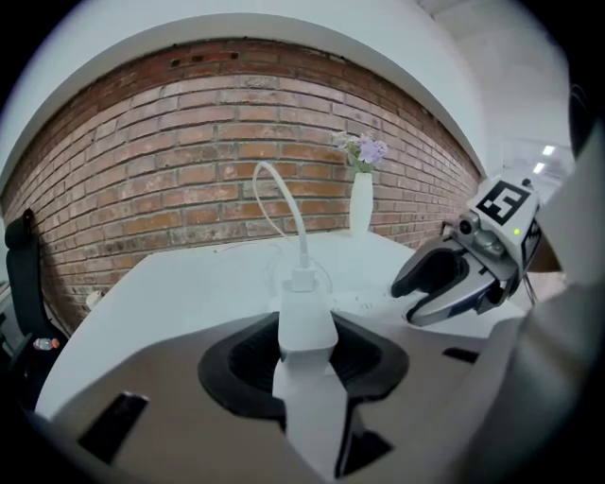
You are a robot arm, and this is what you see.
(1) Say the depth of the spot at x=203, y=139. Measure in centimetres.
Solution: Around 30.5 cm.
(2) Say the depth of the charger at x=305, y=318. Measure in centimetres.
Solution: Around 8.1 cm.
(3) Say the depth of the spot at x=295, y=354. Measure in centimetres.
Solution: Around 6.7 cm.
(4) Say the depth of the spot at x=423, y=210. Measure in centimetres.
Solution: Around 72.8 cm.
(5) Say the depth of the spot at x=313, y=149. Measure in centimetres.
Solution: Around 41.9 cm.
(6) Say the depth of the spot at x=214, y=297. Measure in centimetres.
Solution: Around 20.7 cm.
